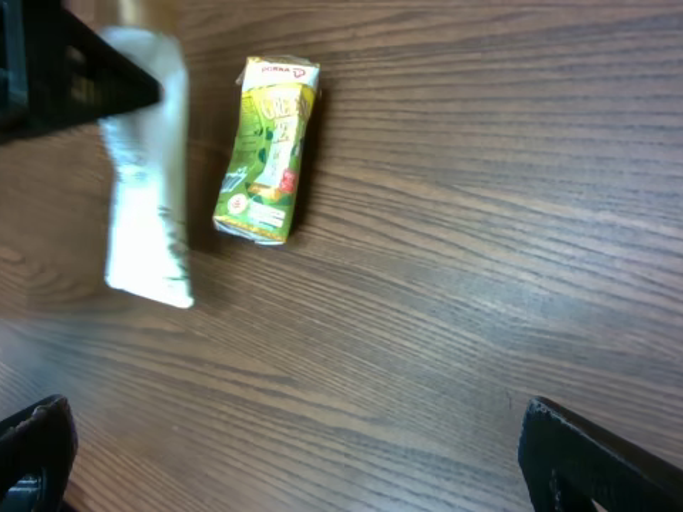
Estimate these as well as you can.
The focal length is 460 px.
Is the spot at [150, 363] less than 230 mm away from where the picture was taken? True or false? false
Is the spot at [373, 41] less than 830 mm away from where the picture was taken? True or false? true
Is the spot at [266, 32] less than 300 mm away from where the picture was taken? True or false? false
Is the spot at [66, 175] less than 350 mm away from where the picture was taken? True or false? false
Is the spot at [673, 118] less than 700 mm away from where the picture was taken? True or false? true
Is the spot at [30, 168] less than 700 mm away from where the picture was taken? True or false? true
